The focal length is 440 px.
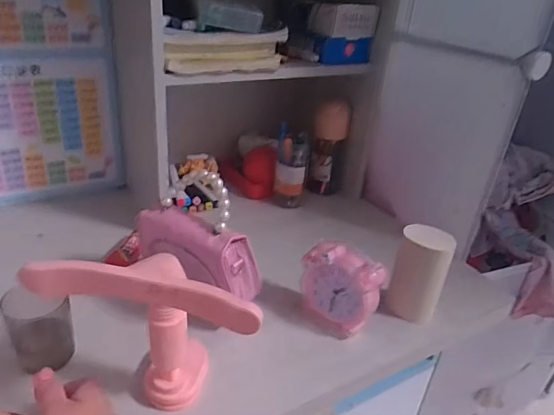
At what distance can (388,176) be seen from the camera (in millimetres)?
819

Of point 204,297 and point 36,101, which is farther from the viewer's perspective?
point 36,101

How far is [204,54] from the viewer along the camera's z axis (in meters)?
0.643

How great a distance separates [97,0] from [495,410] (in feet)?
4.161

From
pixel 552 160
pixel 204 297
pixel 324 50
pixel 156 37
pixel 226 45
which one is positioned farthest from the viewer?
pixel 552 160

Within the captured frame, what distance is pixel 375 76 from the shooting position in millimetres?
781

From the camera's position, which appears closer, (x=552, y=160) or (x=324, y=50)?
(x=324, y=50)

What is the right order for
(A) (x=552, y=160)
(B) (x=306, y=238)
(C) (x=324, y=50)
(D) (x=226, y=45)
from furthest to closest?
(A) (x=552, y=160), (B) (x=306, y=238), (C) (x=324, y=50), (D) (x=226, y=45)

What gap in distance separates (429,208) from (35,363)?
24.12 inches

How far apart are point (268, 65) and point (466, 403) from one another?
98.3 cm

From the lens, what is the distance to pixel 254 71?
0.664m

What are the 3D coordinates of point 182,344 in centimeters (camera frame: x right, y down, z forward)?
(-9.1, 13.2, 42.6)

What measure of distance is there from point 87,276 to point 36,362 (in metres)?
0.209

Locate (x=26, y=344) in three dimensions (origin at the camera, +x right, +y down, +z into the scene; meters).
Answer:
(-0.264, 0.144, 0.457)

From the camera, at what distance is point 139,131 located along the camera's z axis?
800mm

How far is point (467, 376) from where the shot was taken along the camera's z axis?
1086mm

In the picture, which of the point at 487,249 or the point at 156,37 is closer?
the point at 156,37

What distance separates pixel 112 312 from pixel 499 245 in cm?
75.6

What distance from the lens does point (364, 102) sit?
31.97 inches

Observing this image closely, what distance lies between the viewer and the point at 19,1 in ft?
2.056

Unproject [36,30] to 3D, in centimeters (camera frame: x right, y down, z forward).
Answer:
(-36.3, -26.7, 65.5)

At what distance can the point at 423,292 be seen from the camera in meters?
0.571

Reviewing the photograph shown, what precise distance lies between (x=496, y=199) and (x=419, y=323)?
44.8 cm
